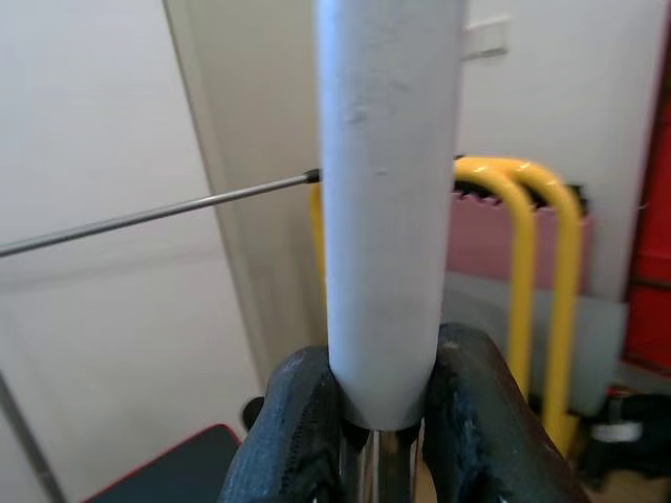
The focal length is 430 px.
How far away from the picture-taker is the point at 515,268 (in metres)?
0.80

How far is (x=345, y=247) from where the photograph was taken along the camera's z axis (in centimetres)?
7.0

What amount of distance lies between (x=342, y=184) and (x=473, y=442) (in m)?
0.04

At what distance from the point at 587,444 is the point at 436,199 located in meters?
1.11

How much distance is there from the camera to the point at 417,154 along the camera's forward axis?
6.2cm

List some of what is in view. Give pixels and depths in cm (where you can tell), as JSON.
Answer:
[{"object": "pale wall", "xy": [116, 116]}, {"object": "white grip", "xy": [388, 200], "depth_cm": 6.4}]

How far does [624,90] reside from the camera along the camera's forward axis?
85.1 centimetres

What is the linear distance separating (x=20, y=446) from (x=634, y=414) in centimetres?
124.3

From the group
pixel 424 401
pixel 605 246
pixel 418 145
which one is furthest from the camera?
pixel 605 246

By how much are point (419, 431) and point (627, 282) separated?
102.1cm

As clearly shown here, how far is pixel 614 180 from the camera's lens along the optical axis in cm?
91.5

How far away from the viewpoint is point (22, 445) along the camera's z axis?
0.78 metres

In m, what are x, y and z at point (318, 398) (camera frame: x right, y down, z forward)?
(-0.003, 0.026, 0.072)

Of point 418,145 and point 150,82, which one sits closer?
point 418,145

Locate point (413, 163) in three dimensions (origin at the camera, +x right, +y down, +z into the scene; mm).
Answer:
(11, -12, 62)

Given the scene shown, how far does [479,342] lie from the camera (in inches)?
3.15

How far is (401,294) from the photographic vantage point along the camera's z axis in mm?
69

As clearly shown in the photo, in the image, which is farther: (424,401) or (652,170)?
(652,170)
